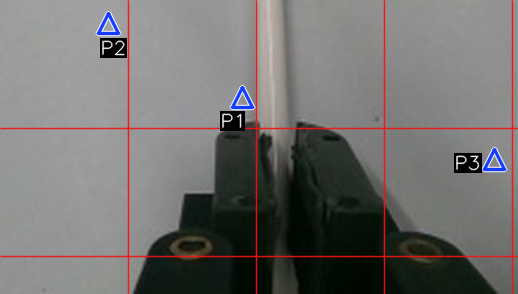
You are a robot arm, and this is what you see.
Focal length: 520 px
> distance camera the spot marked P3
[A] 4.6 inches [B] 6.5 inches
A
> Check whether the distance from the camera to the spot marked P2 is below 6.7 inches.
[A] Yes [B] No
A
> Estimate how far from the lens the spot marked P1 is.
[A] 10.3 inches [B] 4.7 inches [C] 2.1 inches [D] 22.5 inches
B
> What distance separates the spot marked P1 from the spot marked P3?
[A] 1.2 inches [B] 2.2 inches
B
